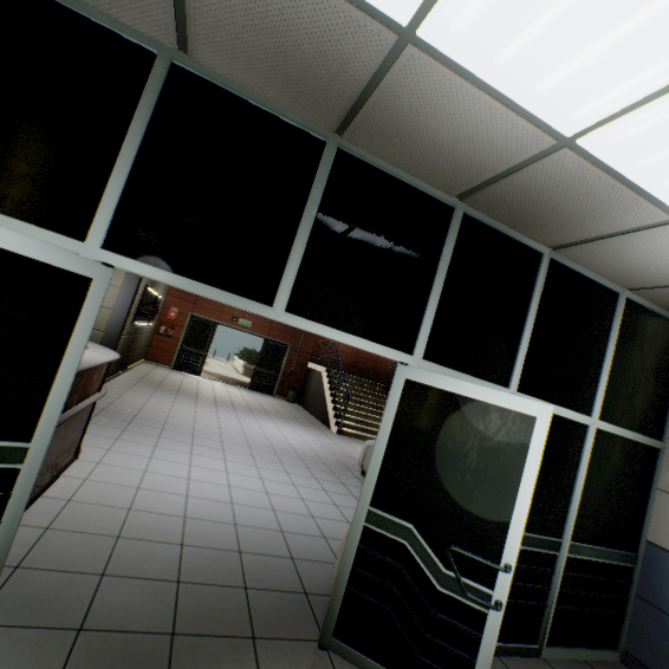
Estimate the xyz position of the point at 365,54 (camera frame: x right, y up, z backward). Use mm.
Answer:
(153, 1352, -1816)

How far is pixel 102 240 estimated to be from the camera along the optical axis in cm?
210

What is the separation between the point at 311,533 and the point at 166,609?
1.95m

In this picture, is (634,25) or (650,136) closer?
(634,25)

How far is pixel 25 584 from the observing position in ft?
7.72

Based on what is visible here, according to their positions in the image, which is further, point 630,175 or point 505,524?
point 505,524

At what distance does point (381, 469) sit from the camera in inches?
104

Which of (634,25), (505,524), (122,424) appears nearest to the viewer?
(634,25)

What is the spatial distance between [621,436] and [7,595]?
4783 mm

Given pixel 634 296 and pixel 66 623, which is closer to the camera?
pixel 66 623

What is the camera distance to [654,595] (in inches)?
134

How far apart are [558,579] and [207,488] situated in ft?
12.1

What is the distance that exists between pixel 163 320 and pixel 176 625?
13.2 metres

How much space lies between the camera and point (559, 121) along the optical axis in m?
1.84

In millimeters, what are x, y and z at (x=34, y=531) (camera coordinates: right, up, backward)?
(-2228, -1466, -2867)

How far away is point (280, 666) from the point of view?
7.57ft

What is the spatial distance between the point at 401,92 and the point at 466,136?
1.51 ft

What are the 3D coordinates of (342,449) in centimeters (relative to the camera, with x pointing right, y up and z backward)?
(19, -278, -914)

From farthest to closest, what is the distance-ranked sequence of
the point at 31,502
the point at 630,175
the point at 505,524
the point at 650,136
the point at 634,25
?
1. the point at 31,502
2. the point at 505,524
3. the point at 630,175
4. the point at 650,136
5. the point at 634,25

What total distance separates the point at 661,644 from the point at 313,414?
11.0 meters

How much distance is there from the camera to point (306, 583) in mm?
3237

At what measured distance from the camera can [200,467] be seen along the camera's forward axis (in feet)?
17.0

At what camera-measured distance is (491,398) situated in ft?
8.17
